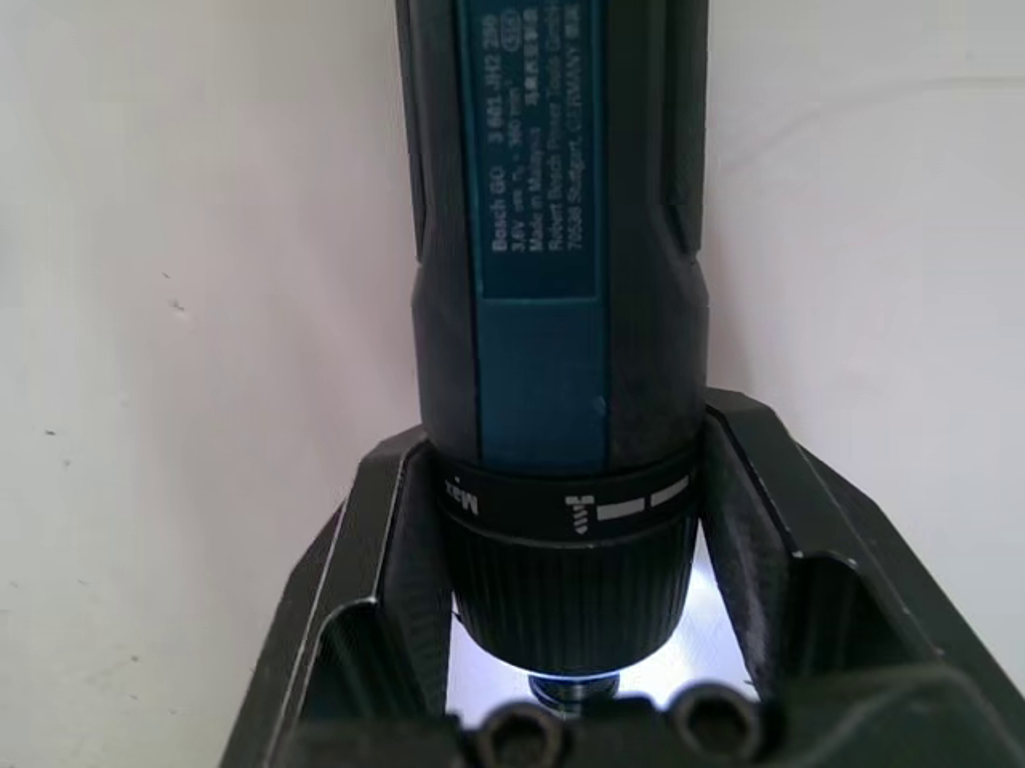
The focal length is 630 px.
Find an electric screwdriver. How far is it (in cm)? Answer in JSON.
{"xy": [556, 111], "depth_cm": 6.1}
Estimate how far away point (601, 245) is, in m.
0.064
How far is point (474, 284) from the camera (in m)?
0.068
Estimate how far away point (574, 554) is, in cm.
7.5
